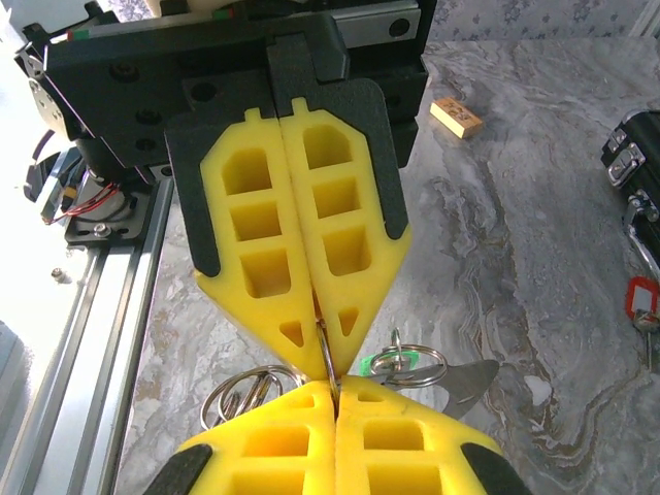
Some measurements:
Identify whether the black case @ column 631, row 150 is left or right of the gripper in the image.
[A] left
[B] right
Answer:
B
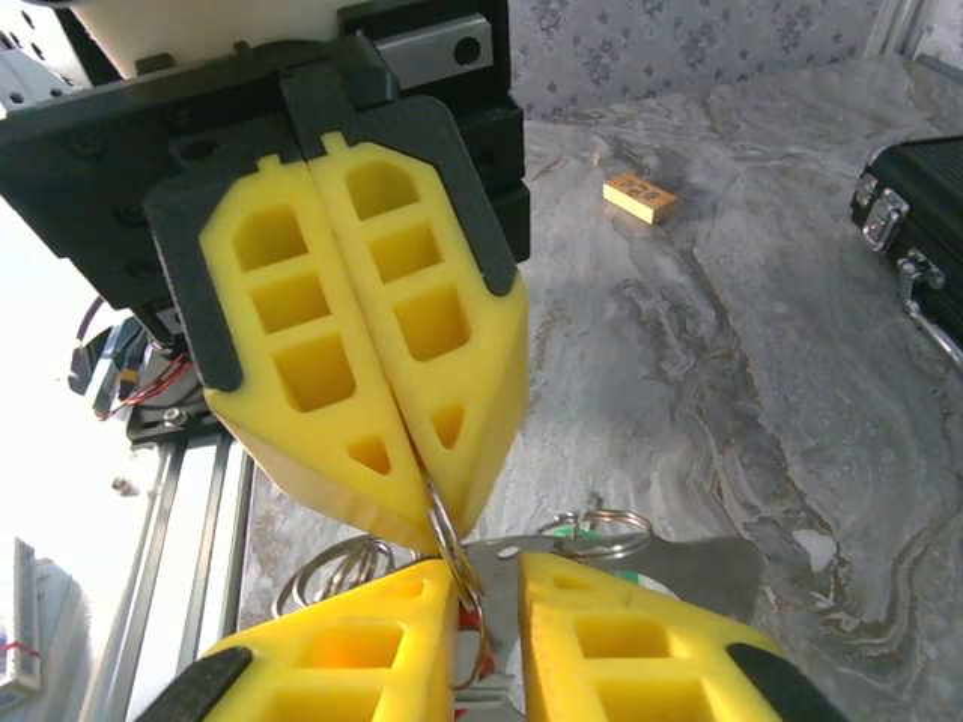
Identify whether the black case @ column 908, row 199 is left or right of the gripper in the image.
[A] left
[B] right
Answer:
B
